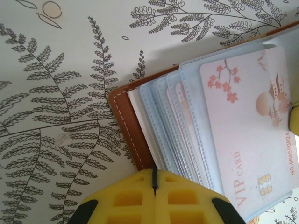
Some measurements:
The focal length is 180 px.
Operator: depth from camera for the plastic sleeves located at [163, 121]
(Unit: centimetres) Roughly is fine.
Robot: 9 cm.
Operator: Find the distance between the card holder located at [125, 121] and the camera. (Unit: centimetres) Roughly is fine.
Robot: 9 cm.
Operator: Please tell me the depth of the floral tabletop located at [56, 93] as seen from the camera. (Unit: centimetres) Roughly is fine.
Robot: 8 cm.
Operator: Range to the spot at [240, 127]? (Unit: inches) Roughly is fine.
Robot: 4 in.
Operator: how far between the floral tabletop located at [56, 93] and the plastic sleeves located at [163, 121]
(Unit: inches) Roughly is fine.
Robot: 2 in.
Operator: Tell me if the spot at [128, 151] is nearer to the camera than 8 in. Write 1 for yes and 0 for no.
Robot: 1
